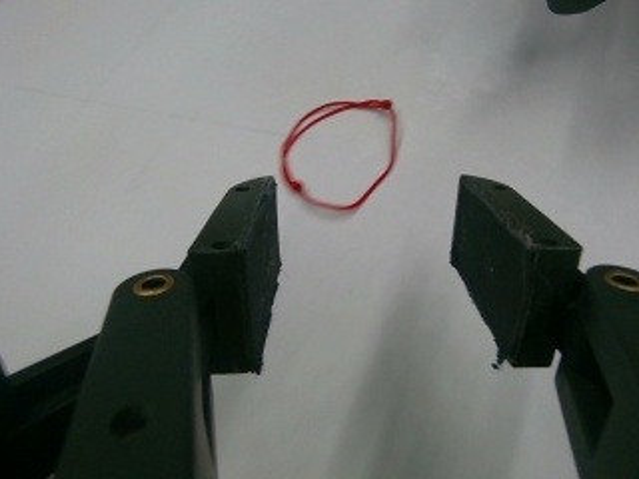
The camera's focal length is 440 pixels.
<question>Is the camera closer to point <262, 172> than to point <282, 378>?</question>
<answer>No</answer>
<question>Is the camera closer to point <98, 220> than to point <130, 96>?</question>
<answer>Yes</answer>
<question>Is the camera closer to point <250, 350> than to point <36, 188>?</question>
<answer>Yes</answer>
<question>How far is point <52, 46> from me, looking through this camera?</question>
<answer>Approximately 11.0 inches</answer>
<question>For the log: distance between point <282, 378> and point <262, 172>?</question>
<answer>Approximately 3.5 inches</answer>
